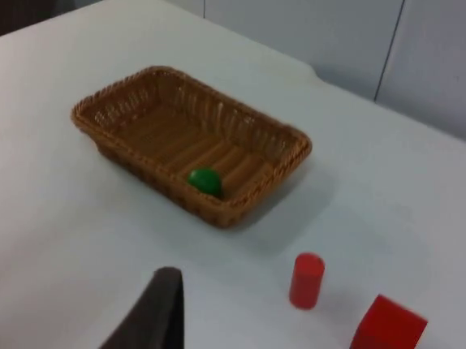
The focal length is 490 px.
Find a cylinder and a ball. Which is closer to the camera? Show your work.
Cylinder: pixel (306, 280), depth ≈ 47.8 cm
Ball: pixel (204, 181), depth ≈ 58.3 cm
Compare the depths: 47.8 < 58.3
Answer: cylinder
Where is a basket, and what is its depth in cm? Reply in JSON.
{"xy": [141, 166], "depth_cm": 59.0}
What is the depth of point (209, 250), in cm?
56.9
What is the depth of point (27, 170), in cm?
67.1
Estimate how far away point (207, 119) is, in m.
0.725
